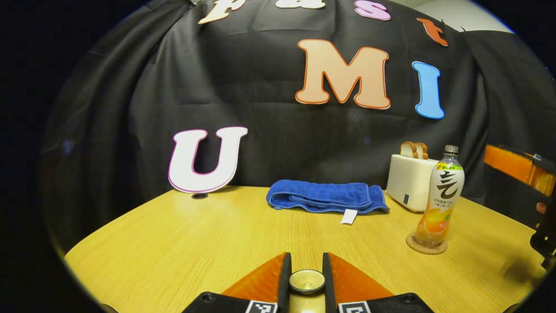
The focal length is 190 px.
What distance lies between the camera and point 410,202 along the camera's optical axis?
0.409m

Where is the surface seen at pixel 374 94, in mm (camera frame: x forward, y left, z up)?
(603, -360, 289)

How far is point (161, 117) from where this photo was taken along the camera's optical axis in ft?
2.246

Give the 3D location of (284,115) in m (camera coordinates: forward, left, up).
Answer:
(0.692, -0.022, 0.181)

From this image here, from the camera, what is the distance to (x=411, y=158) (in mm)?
454

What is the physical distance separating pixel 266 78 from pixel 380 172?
630 mm

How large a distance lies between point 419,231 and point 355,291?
11.35 inches

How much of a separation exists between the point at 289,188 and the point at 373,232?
276 millimetres

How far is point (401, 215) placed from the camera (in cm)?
37.9

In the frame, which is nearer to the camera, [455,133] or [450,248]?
[450,248]

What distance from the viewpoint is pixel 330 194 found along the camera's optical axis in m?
0.501

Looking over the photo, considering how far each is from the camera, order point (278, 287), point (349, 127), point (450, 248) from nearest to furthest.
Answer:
point (278, 287) < point (450, 248) < point (349, 127)

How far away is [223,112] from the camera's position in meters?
0.751

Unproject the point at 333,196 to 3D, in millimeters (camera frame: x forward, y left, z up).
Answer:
(485, -155, -127)

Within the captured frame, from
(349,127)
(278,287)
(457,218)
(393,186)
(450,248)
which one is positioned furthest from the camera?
(349,127)

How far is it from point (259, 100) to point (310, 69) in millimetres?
237

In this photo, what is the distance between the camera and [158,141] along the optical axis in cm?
67.7

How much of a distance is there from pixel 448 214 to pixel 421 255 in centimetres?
9.9

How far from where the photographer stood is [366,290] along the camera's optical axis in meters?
0.065

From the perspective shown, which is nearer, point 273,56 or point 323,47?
point 323,47

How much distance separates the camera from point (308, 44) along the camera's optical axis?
583 millimetres

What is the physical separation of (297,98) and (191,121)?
47.6 centimetres

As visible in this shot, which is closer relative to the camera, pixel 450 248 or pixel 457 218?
pixel 450 248
